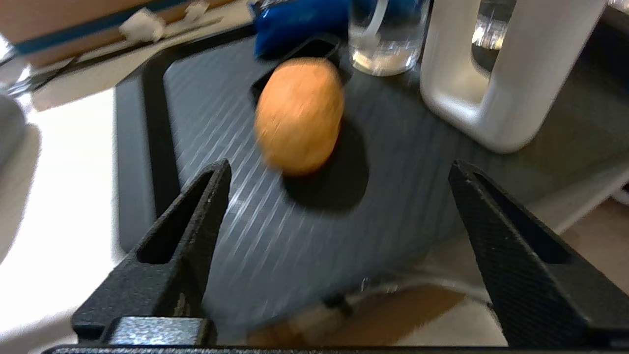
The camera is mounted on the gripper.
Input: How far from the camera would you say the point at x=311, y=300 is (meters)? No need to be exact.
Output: Roughly 0.19 m from the viewpoint.
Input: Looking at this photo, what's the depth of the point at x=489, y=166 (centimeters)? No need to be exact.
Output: Estimated at 23 cm.
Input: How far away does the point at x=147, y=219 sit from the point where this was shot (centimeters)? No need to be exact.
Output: About 20 cm from the camera.
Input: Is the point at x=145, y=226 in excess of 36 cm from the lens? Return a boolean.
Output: False
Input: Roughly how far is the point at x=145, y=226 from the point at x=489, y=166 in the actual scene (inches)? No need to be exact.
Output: 9 in
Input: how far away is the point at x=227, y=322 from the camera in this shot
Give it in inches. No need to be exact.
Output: Estimated at 7 in.
